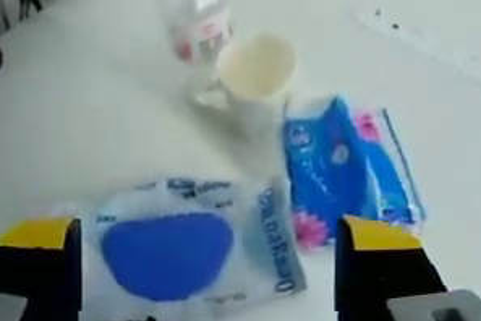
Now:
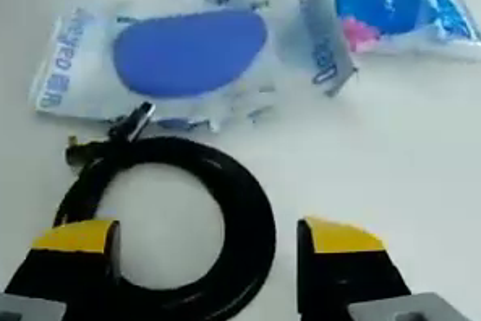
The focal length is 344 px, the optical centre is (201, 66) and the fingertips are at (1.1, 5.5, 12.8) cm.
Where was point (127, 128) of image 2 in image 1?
out of view
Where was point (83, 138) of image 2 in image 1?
out of view
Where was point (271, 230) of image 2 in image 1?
out of view
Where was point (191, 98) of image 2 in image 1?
[182, 303]
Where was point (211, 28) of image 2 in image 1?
[184, 232]
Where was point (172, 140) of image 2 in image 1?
out of view
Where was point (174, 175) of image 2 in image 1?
out of view
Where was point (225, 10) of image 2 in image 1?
[194, 212]
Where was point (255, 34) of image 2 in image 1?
[222, 239]
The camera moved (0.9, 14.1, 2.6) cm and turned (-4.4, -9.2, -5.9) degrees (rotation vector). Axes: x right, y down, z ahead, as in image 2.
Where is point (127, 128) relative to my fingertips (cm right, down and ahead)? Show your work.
Same point in image 1: out of view, so can't triangulate
Depth by eye ≈ 18.5 cm
Right of the camera ≈ -4.1 cm
Down from the camera ≈ 3.5 cm
Offset = (right, down, depth) - fingertips = (-4.1, 3.5, 18.5) - (1.1, 5.5, 12.8) = (-5.2, -2.0, 5.7) cm
Would the fingertips close on that exact spot? no
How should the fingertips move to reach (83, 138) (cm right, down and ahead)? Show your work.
Same point in image 1: out of view, so can't triangulate
Depth by eye ≈ 20.9 cm
Right of the camera ≈ -7.6 cm
Down from the camera ≈ 4.7 cm
Offset = (right, down, depth) - fingertips = (-7.6, 4.7, 20.9) - (1.1, 5.5, 12.8) = (-8.7, -0.8, 8.1) cm
Would the fingertips close on that exact spot? no
